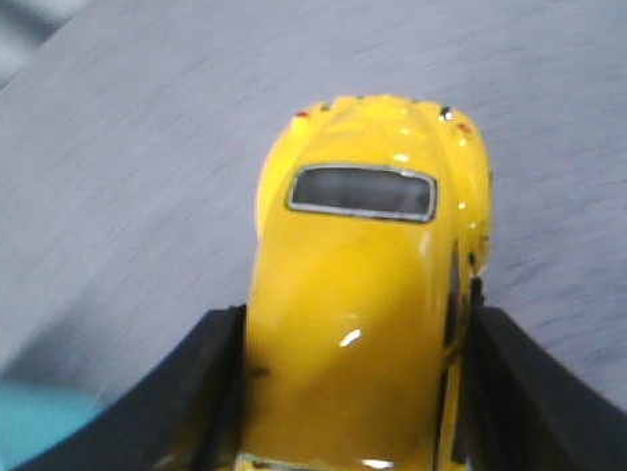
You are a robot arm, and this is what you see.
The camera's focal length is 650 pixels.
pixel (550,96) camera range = 298 mm
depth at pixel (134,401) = 87 mm
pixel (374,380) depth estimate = 104 mm
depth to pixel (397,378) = 104 mm
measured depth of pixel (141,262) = 357 mm
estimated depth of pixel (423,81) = 323 mm
